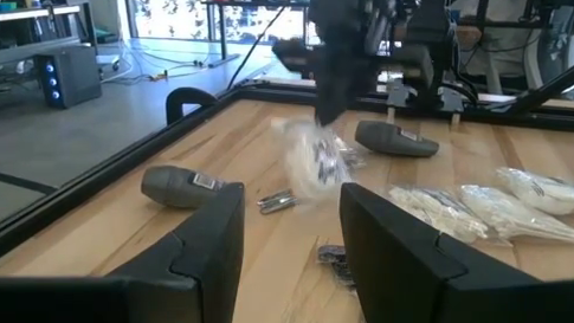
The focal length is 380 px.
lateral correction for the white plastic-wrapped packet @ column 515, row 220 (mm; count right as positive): 229
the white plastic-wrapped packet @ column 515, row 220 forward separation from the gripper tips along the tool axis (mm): 215
